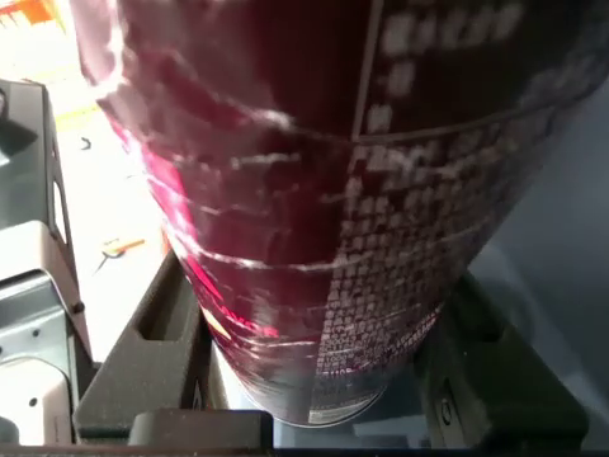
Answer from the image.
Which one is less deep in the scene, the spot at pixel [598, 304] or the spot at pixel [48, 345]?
the spot at pixel [598, 304]

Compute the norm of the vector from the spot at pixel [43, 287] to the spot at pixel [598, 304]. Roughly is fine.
37 cm

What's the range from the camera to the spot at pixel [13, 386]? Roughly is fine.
29 cm

